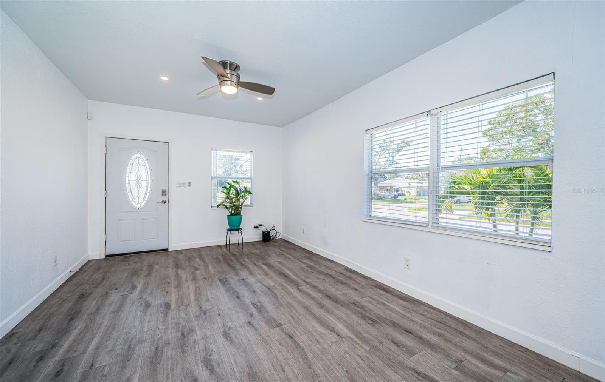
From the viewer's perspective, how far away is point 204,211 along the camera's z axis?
4.73m

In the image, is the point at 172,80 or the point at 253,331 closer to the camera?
the point at 253,331

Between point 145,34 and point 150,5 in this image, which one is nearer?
point 150,5

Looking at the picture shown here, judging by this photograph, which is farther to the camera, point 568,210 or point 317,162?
point 317,162

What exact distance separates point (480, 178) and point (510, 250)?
2.07 ft

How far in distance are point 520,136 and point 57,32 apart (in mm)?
4203

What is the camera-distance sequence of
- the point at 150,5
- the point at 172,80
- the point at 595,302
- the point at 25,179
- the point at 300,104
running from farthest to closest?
the point at 300,104, the point at 172,80, the point at 25,179, the point at 150,5, the point at 595,302

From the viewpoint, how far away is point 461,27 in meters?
2.08

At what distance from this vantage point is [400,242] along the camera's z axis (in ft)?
8.98

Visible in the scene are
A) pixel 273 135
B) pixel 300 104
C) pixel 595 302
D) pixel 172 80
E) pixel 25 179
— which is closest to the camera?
pixel 595 302

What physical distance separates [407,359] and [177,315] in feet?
6.70

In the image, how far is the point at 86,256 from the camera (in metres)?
3.72

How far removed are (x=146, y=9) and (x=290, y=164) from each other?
356 cm

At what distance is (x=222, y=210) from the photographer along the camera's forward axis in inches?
193

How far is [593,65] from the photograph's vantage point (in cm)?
150

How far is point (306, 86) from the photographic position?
325 cm

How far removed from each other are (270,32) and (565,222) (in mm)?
2777

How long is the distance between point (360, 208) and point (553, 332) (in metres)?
2.06

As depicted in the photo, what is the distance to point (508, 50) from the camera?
1.88 m

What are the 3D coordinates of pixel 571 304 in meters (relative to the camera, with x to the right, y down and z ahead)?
(1.84, 0.78, 1.57)

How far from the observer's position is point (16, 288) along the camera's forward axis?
205cm

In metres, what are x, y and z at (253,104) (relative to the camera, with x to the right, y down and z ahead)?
(-0.85, -1.49, 3.96)

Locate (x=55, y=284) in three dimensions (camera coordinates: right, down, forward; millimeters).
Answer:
(-2923, 1113, 2725)
